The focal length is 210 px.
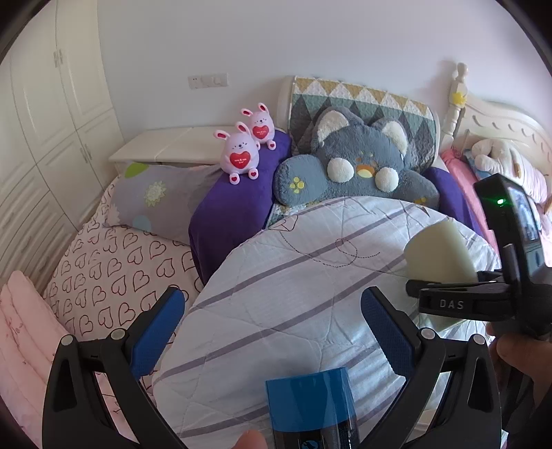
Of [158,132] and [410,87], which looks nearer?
[410,87]

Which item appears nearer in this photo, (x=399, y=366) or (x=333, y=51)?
(x=399, y=366)

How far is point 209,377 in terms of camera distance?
6.23 inches

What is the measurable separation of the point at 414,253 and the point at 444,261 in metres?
0.04

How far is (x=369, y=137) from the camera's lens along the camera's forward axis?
0.67 meters

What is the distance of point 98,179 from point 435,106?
233.1 centimetres

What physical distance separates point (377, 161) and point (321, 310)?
2.203 feet

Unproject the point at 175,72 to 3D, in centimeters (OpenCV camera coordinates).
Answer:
(-59.1, -95.3, 95.0)

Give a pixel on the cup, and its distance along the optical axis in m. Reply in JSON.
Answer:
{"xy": [440, 250], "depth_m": 0.172}

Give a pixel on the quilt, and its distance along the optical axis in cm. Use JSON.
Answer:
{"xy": [276, 276], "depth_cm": 23.5}

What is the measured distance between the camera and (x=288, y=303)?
0.699 ft

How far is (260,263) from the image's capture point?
248mm

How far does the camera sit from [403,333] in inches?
2.54

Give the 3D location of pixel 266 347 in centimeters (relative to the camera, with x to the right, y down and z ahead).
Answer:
(-0.5, 11.4, 18.0)

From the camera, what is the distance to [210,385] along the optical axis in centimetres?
15.2

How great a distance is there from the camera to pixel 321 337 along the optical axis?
18.7 centimetres

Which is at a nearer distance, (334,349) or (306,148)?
(334,349)

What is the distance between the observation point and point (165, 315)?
0.275 ft

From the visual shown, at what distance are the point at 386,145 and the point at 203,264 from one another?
0.75 m
